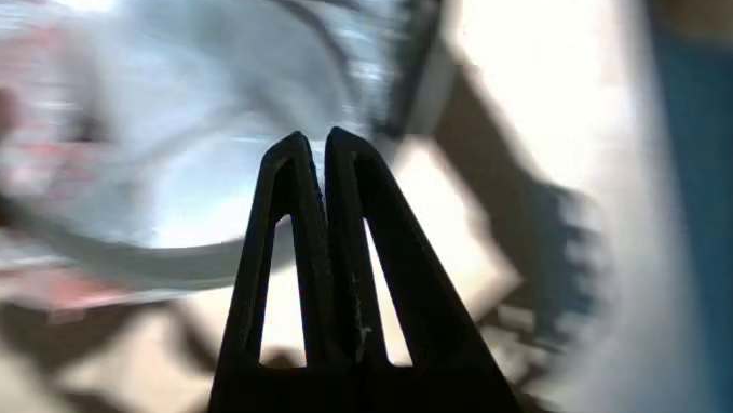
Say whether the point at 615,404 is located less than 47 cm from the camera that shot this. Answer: No.
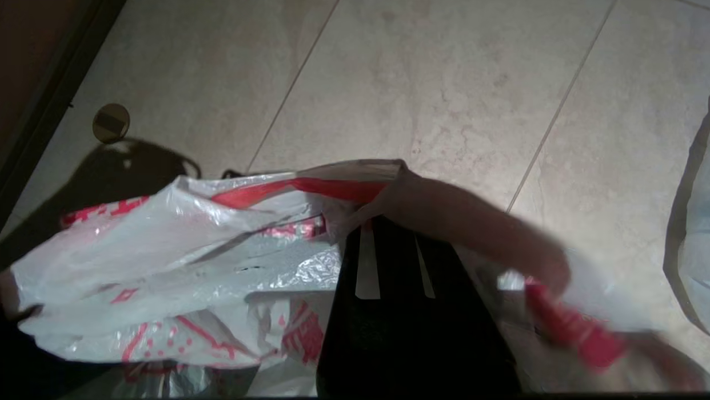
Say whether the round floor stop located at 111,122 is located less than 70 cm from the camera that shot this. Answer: Yes.
